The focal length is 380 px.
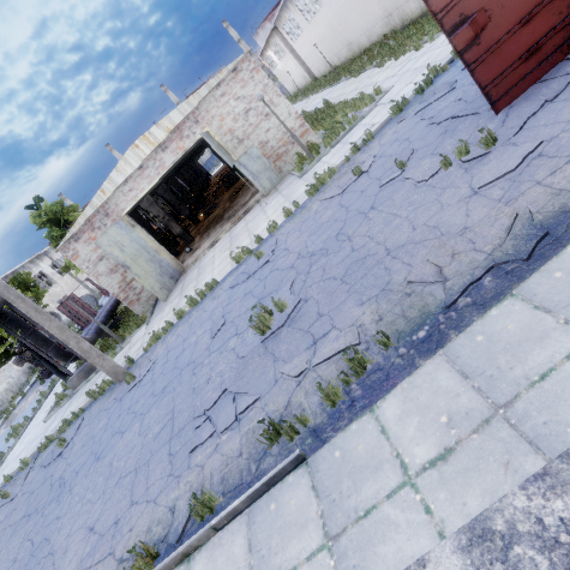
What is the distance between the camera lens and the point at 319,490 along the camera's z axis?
170 inches

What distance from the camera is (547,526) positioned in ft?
8.96

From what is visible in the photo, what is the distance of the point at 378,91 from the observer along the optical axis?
15.7m

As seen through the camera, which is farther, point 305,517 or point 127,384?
point 127,384

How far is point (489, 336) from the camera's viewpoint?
162 inches

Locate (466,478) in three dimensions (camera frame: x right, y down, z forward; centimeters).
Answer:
(149, 158, 336)

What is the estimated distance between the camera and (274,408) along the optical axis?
5901 mm

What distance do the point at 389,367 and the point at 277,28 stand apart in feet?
168

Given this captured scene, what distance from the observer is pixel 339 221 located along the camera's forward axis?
925 cm

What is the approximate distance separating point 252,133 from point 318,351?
13805 mm

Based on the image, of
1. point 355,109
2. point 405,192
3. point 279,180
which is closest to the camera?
point 405,192

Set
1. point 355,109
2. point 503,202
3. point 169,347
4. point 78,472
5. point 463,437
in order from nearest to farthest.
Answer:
1. point 463,437
2. point 503,202
3. point 78,472
4. point 169,347
5. point 355,109

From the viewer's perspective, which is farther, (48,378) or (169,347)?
(48,378)

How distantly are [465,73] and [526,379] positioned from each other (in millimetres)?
9662

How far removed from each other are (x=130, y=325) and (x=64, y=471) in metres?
7.66

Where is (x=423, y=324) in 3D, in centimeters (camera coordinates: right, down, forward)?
(170, 47, 491)

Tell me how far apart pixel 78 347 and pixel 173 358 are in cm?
385

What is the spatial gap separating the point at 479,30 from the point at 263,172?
11.2 meters

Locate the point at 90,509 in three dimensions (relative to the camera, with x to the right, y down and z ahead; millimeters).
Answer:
(-3996, 4552, 7982)

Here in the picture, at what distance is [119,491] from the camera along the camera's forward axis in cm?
763

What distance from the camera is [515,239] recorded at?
4743 millimetres

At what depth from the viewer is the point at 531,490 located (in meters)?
2.97
